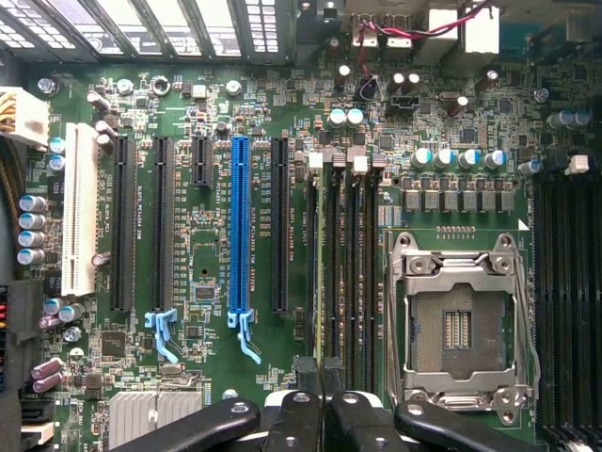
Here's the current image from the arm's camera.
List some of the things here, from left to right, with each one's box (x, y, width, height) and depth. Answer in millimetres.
- cylindrical capacitor: [17, 249, 28, 17]; 189 mm
- cylindrical capacitor: [18, 231, 27, 17]; 189 mm
- cylindrical capacitor: [19, 195, 28, 18]; 190 mm
- cylindrical capacitor: [19, 213, 27, 17]; 190 mm
- cylindrical capacitor: [31, 357, 32, 22]; 187 mm
- cylindrical capacitor: [33, 372, 30, 22]; 184 mm
- cylindrical capacitor: [58, 303, 27, 20]; 189 mm
- white expansion slot: [61, 123, 37, 174]; 189 mm
- cylindrical capacitor: [87, 90, 24, 22]; 194 mm
- cylindrical capacitor: [91, 251, 20, 16]; 187 mm
- black expansion slot: [110, 137, 26, 175]; 193 mm
- black expansion slot: [150, 137, 24, 174]; 196 mm
- black expansion slot: [271, 138, 19, 175]; 197 mm
- cylindrical capacitor: [327, 108, 19, 20]; 196 mm
- cylindrical capacitor: [346, 108, 18, 20]; 196 mm
- cylindrical capacitor: [387, 73, 17, 21]; 195 mm
- cylindrical capacitor: [410, 148, 22, 20]; 199 mm
- cylindrical capacitor: [447, 96, 21, 21]; 197 mm
- cylindrical capacitor: [475, 70, 24, 22]; 197 mm
- cylindrical capacitor: [484, 150, 22, 20]; 199 mm

